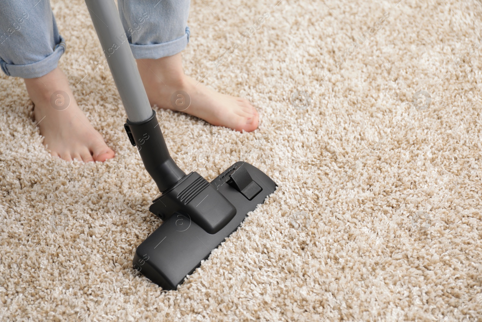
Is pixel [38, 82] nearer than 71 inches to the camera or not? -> yes
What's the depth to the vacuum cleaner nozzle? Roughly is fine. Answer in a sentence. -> Measured from the camera, the vacuum cleaner nozzle is 29 inches away.
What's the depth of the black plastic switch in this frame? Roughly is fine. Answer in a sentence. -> The black plastic switch lies at roughly 32 inches from the camera.
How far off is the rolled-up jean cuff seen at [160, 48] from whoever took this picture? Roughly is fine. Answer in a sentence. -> The camera sees the rolled-up jean cuff seen at [160, 48] at a depth of 33 inches.
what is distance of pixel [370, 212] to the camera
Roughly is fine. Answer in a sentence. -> The distance between the lens and pixel [370, 212] is 32 inches.
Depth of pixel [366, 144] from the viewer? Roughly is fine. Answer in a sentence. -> In camera coordinates, pixel [366, 144] has a depth of 36 inches.
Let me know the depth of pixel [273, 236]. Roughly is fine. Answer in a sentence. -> Along the camera's viewing axis, pixel [273, 236] is 30 inches out.
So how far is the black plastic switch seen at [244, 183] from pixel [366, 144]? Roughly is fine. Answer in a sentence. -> The direct distance between the black plastic switch seen at [244, 183] and pixel [366, 144] works out to 10 inches.
